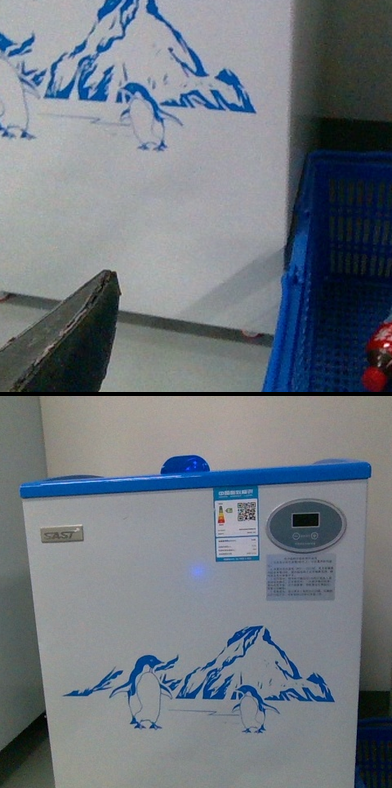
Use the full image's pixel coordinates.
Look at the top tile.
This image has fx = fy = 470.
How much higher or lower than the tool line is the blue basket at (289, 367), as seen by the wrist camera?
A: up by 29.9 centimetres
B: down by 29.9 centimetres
B
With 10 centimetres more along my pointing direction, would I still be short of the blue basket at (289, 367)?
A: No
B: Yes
B
